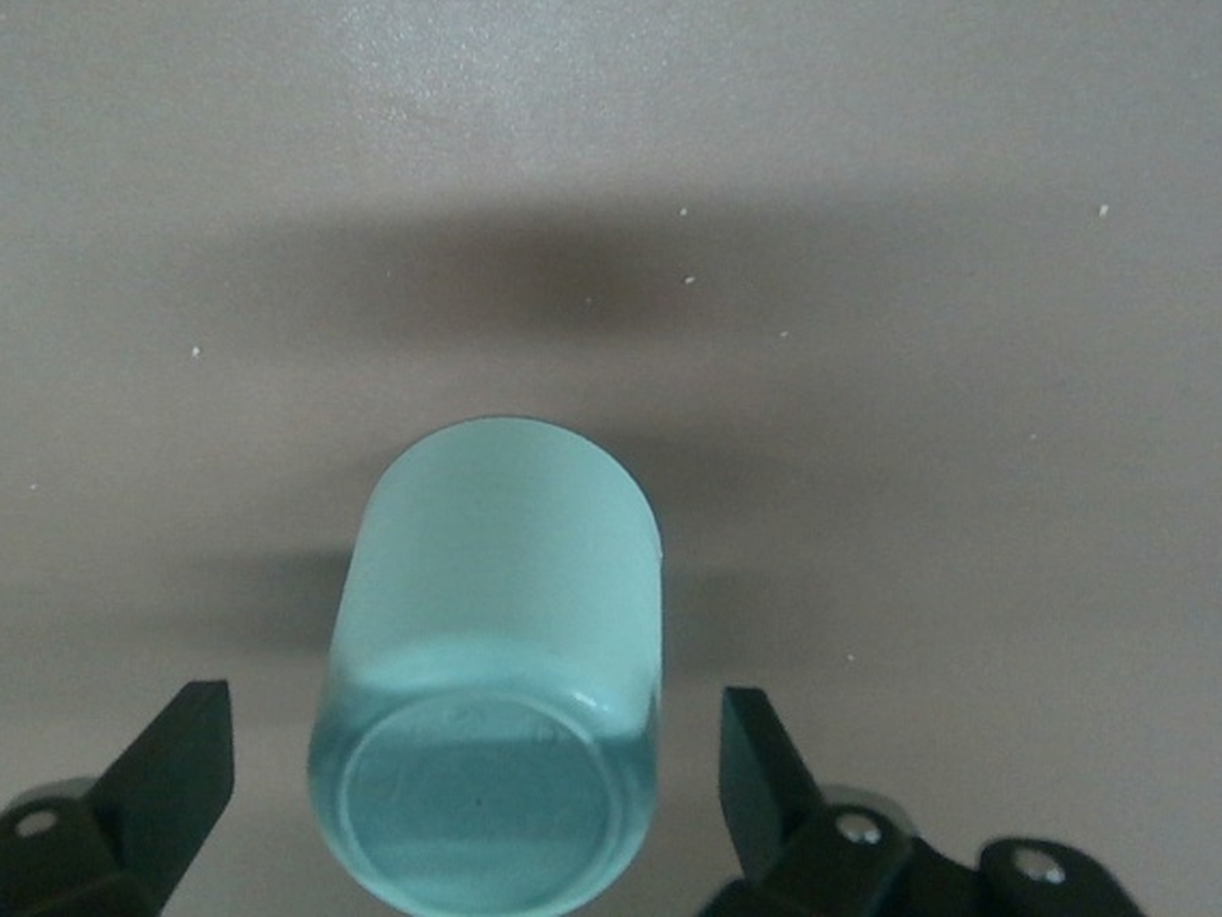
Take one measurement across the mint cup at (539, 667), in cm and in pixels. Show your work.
Real size: about 5.8 cm
Opposite edges: (328, 667), (661, 667)
Size in pixels = 661 - 328 = 333 px
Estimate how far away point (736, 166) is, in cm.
17.8
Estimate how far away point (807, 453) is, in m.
0.20
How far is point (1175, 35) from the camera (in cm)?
16.7
